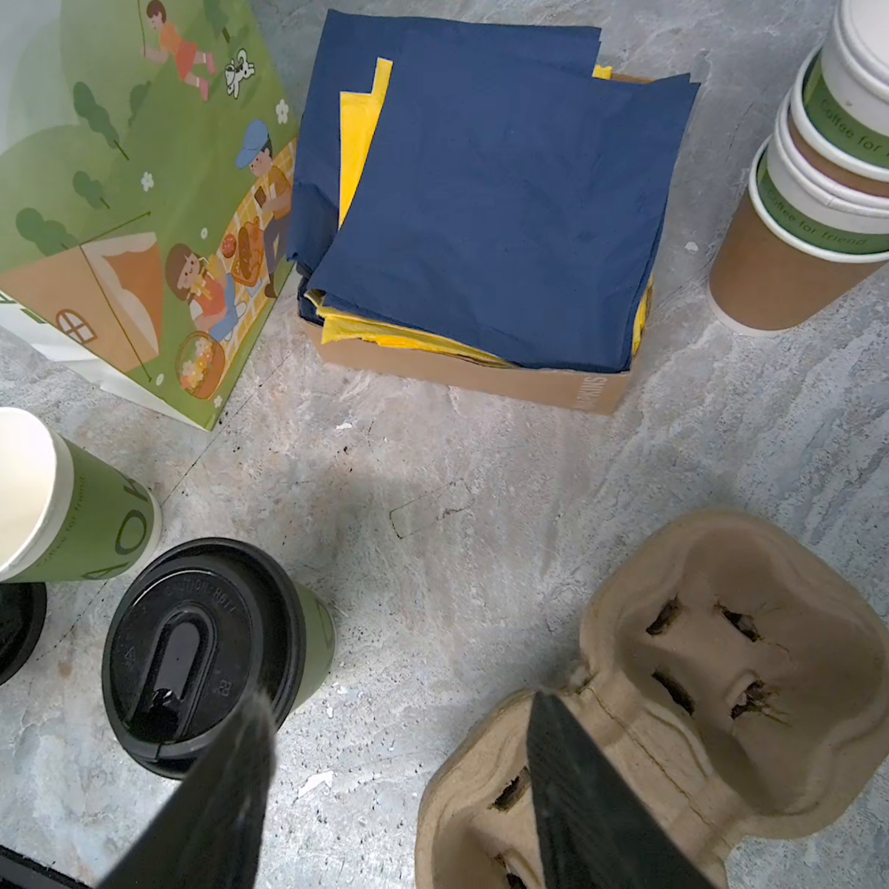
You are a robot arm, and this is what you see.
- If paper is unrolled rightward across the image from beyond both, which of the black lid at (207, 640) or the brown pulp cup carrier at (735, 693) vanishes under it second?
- The brown pulp cup carrier
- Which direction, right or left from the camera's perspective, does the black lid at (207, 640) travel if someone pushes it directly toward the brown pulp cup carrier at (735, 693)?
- Right
